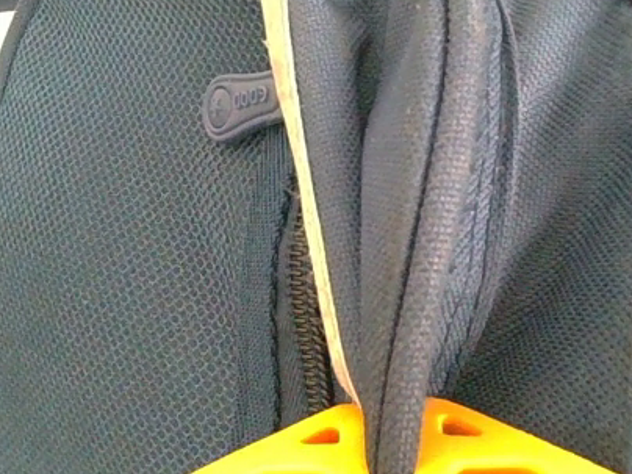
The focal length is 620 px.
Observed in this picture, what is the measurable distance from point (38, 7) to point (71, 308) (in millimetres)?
64

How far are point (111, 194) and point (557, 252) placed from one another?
0.09 metres

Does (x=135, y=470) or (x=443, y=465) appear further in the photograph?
(x=135, y=470)

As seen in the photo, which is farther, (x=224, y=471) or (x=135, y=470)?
(x=135, y=470)

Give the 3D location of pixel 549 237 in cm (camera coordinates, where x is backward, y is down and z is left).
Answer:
(-10.1, 0.0, -4.0)

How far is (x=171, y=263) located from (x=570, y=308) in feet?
0.24

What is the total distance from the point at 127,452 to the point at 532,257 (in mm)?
85

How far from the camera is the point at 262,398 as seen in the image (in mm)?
112

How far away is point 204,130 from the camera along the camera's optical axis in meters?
0.12

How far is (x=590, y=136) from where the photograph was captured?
0.10 m

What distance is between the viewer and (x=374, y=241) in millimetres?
84

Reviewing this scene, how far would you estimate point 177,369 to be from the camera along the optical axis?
0.392ft

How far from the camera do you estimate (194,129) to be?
12.0 centimetres

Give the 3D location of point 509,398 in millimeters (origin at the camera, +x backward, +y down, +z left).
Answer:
(-99, 27, -32)

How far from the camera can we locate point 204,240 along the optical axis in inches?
4.70

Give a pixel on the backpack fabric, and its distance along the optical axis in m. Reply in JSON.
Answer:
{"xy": [404, 227], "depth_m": 0.076}

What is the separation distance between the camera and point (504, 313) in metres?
0.10
